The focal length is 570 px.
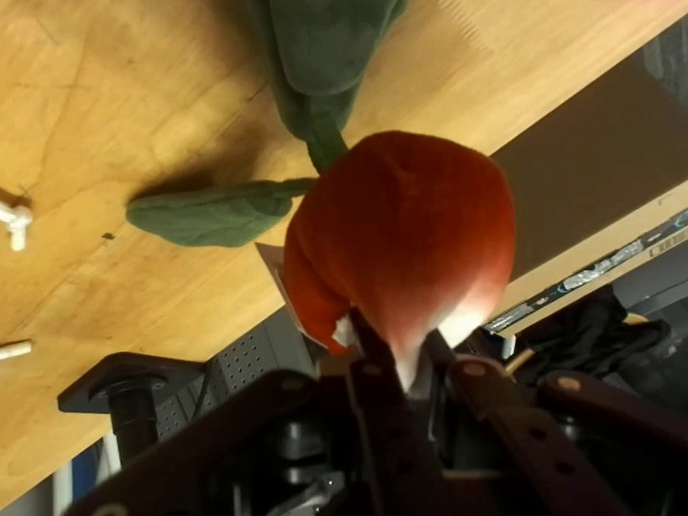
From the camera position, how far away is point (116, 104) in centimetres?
20.7

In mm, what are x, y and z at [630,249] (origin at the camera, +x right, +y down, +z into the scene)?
(359, -10, 755)

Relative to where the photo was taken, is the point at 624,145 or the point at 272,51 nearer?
the point at 272,51

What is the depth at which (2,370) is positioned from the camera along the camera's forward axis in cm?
32.7

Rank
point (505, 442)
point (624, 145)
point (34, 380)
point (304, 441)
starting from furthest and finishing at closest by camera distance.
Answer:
point (624, 145)
point (34, 380)
point (304, 441)
point (505, 442)

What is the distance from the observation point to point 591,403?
0.119 meters

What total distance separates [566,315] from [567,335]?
0.040 metres

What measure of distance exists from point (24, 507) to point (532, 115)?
4.575 feet

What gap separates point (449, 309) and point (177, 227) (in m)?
0.156

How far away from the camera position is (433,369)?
14.0 cm

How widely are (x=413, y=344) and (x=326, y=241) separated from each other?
1.49 inches

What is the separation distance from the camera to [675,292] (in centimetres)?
138.4

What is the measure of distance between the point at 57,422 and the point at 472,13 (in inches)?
15.57

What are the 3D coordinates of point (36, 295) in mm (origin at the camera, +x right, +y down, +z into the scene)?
(-160, 20, 280)

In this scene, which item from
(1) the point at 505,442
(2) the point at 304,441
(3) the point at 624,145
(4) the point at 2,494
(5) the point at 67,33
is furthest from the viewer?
(3) the point at 624,145

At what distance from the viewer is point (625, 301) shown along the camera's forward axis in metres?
1.276

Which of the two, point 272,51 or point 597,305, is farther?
point 597,305

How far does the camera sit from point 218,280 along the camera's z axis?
1.094 feet

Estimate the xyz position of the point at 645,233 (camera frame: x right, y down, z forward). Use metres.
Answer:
(0.363, -0.029, 0.726)

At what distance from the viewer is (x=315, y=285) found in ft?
0.546

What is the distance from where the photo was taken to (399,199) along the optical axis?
0.156 meters

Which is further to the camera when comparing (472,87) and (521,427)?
(472,87)

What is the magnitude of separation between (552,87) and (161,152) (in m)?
0.198
